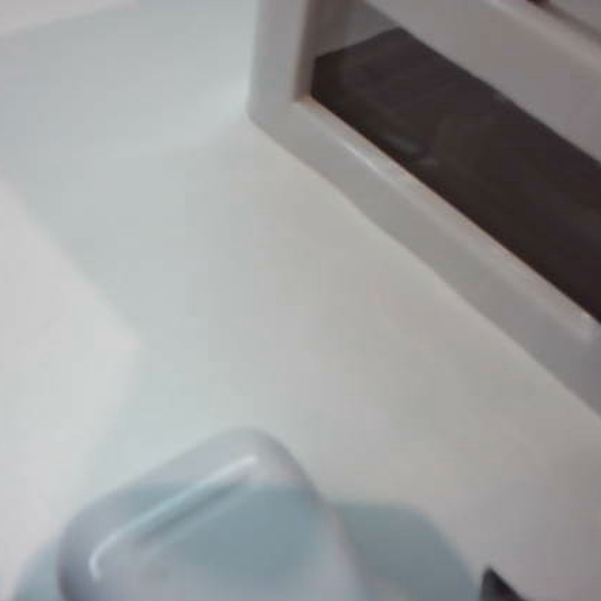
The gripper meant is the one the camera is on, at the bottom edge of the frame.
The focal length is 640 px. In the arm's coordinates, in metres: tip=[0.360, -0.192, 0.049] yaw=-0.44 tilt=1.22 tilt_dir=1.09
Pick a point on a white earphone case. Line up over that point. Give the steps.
White earphone case: at (232, 566)
Where the gripper would land: (225, 598)
Offset right in the image ≈ 0.001 m
Offset up in the image ≈ 0.004 m
Image right, in the arm's axes = (cos(yaw), sin(yaw)) = (cos(-0.44), sin(-0.44)) = (0.905, -0.426)
Image up, in the arm's axes = (-sin(yaw), cos(yaw)) = (0.426, 0.905)
Move = offset right * image right + offset up * image up = 0.001 * (0.905, -0.426) + 0.004 * (0.426, 0.905) = (0.003, 0.003) m
Target = tip + move = (0.360, -0.192) + (0.003, 0.003) = (0.363, -0.189) m
Distance to move = sqrt(0.003^2 + 0.003^2) = 0.004 m
Lined up to begin with (within 0.02 m)? 0.004 < 0.02, so yes
